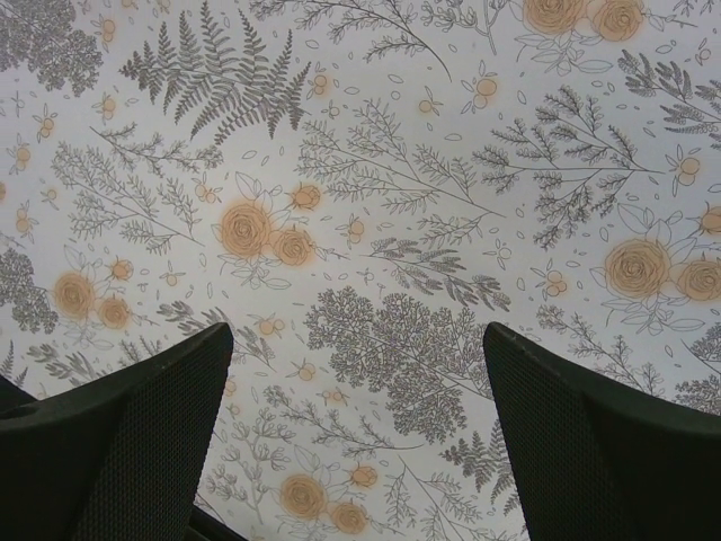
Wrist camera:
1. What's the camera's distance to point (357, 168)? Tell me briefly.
I'd estimate 321 mm.
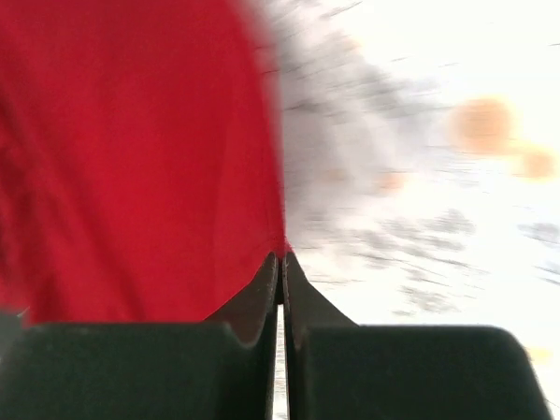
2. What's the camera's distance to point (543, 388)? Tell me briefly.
I'd estimate 283 mm.
